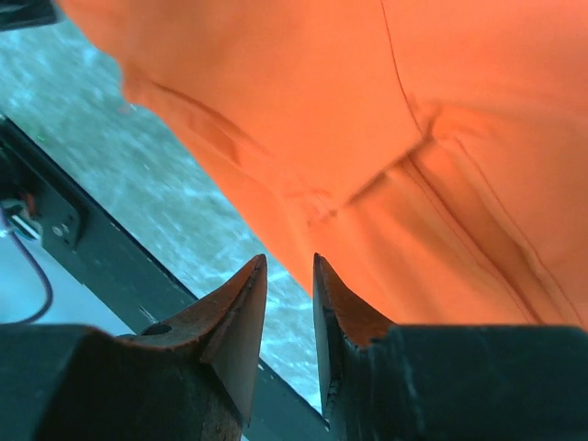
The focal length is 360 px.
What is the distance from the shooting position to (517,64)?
5.56 inches

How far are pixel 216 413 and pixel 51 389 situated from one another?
1.86 inches

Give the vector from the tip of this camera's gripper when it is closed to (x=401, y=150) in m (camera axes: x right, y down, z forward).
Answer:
(0.051, -0.050, 0.017)

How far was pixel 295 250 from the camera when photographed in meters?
0.235

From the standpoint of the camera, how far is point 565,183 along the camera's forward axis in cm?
15.2

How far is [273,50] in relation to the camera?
0.176 m

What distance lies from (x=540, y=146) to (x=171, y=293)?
0.989ft

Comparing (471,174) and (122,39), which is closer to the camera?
(471,174)

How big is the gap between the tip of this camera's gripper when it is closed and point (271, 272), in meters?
0.114

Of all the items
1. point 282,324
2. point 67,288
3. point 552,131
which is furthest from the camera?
point 67,288

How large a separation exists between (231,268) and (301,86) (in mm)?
154

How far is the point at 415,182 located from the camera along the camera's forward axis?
17.3 cm

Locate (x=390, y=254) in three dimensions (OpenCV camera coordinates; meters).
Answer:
(0.051, 0.021, 0.207)

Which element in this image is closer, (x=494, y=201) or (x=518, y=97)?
(x=518, y=97)

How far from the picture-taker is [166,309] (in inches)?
13.48

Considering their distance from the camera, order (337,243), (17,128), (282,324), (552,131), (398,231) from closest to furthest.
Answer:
(552,131)
(398,231)
(337,243)
(282,324)
(17,128)

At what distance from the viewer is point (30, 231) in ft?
1.297

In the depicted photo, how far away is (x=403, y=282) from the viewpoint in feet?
0.692

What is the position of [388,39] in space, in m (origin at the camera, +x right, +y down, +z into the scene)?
(0.037, -0.077, 0.154)

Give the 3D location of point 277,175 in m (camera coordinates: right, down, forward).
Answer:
(-0.014, -0.026, 0.212)

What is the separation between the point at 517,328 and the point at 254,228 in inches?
8.32

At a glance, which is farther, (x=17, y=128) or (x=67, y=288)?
(x=67, y=288)

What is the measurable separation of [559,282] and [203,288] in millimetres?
249

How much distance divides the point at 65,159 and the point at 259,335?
0.284 metres

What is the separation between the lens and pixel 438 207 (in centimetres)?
17.5

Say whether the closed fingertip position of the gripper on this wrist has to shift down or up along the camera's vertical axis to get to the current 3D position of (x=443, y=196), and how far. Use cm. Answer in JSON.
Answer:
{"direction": "up", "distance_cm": 2.9}

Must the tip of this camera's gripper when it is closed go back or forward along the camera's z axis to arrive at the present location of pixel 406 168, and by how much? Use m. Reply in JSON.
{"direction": "forward", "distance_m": 0.023}
